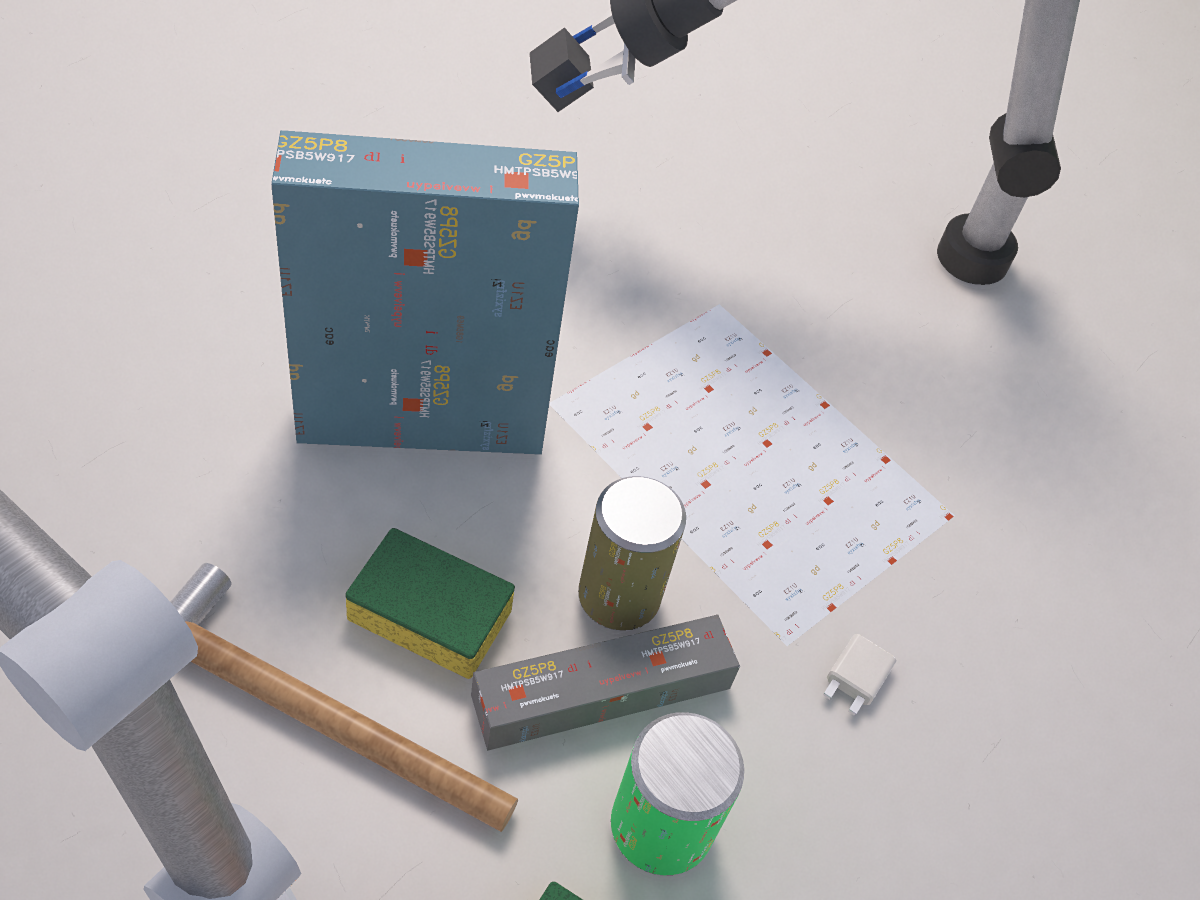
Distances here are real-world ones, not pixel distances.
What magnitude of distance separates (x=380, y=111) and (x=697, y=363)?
0.441 metres

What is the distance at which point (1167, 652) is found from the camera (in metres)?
1.077

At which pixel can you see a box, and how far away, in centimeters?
(422, 289), 95.1 centimeters

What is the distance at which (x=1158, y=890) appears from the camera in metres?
0.953

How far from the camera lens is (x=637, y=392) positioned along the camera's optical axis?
1.172 m

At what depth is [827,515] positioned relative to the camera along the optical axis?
1.116 meters

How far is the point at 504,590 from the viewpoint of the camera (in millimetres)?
990

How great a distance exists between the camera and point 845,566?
1.088 meters

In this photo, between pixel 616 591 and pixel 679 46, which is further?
pixel 679 46

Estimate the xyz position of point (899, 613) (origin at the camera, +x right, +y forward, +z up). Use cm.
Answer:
(24.2, 106.7, -13.2)

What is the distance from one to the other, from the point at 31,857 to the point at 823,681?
575 millimetres

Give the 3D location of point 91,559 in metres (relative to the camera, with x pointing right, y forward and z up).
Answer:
(-0.387, 1.005, -0.083)

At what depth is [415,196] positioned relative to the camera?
2.887 ft

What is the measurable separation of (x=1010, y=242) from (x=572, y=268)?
43.5 centimetres

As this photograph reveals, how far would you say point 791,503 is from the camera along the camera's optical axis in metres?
1.119

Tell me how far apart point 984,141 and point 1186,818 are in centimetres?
76.8

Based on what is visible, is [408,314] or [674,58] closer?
[408,314]

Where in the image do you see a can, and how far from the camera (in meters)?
(630, 552), 0.932 meters

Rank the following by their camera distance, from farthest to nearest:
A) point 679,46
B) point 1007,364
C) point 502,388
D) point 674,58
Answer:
point 674,58, point 1007,364, point 679,46, point 502,388
